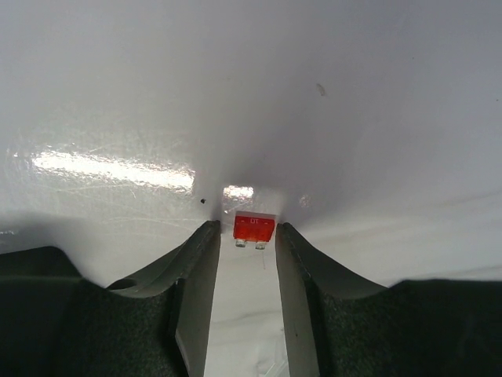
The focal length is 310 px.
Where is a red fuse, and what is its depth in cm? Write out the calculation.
Position in the image: (253, 227)
Edges: (234, 228), (272, 232)
Apparent span = √((272 − 234)² + (232 − 228)²) = 38 px
Real span ≈ 1.8 cm
Distance = focal length × real span / apparent span = 310 × 1.8 / 38 = 14.7 cm
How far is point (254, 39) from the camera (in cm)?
10.2
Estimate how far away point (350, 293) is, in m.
0.07
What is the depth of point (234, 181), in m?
0.13
